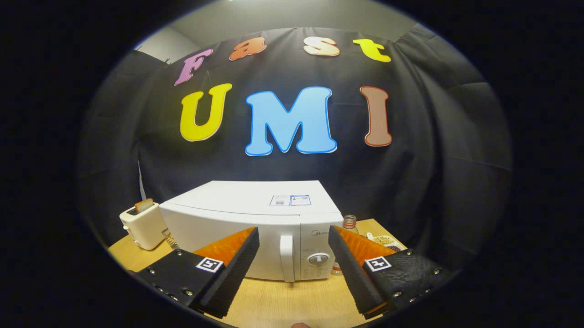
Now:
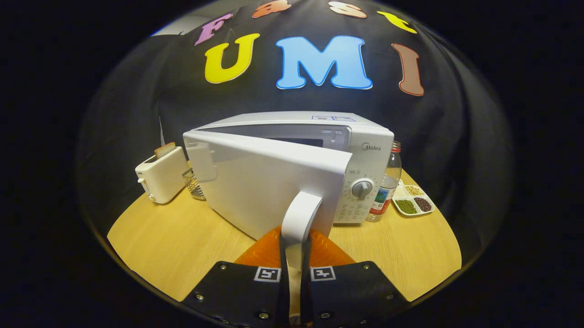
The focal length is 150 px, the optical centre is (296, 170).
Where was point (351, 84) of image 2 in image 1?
[315, 149]
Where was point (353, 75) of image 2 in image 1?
[318, 138]
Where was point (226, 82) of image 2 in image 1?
[198, 141]
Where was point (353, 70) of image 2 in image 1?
[318, 132]
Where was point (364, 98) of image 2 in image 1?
[330, 160]
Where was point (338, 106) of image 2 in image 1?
[305, 171]
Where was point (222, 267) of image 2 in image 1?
on the gripper
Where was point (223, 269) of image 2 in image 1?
on the gripper
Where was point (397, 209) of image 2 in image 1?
hidden
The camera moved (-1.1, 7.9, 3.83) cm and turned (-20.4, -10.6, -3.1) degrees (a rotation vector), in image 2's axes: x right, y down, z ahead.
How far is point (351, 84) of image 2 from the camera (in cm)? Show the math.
Same point in image 1: (315, 149)
Lens distortion: too large to triangulate
Depth by eye ≈ 43.4 cm
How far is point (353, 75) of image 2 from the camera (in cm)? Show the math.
Same point in image 1: (318, 138)
Lens distortion: too large to triangulate
Depth by eye ≈ 41.1 cm
